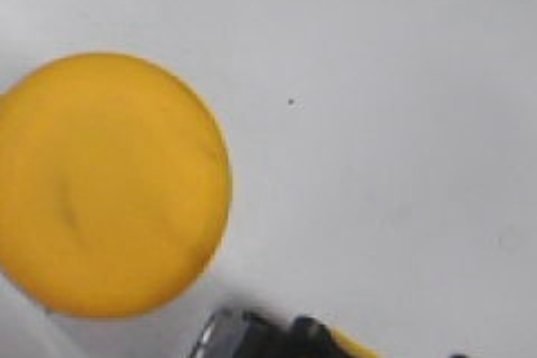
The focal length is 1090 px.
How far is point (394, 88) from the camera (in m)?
0.250
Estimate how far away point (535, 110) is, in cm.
25.7
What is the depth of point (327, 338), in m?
0.202
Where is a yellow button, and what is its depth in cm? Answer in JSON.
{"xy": [97, 159], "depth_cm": 15.9}
